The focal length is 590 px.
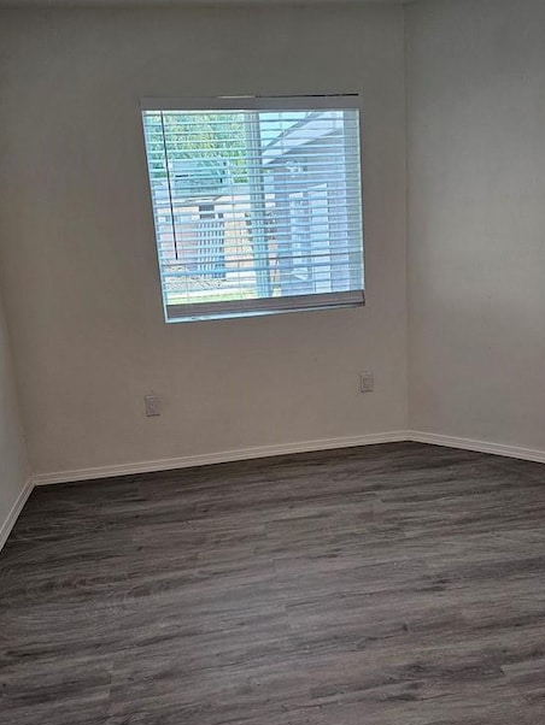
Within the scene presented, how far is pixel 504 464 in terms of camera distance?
10.9 ft

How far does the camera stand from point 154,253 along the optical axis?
3296mm

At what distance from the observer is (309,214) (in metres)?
3.41

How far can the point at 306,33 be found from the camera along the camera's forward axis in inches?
126

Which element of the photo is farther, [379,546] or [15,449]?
[15,449]

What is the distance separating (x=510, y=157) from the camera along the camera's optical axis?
121 inches

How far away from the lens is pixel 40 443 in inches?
135

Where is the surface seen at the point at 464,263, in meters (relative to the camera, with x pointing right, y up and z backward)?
(1.09, 0.56, -3.34)

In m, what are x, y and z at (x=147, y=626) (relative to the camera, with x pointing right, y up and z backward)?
(-0.46, -0.98, -2.18)

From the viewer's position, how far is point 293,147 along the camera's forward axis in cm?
332

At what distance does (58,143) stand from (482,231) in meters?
2.29

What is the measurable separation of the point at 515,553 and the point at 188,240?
7.44 feet

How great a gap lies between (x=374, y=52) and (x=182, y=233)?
4.70 ft

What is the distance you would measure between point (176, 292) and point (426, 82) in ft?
5.85

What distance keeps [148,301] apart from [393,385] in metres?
1.57

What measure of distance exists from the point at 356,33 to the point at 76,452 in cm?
280

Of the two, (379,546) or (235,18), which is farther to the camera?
(235,18)

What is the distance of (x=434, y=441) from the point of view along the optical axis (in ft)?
12.0

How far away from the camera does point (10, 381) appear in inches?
127

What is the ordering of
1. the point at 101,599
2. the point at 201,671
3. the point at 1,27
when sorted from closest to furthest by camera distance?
the point at 201,671 < the point at 101,599 < the point at 1,27

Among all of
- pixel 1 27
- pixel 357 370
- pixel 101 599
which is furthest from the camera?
pixel 357 370

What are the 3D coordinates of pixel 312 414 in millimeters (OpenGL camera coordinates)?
(253, -327, -3663)
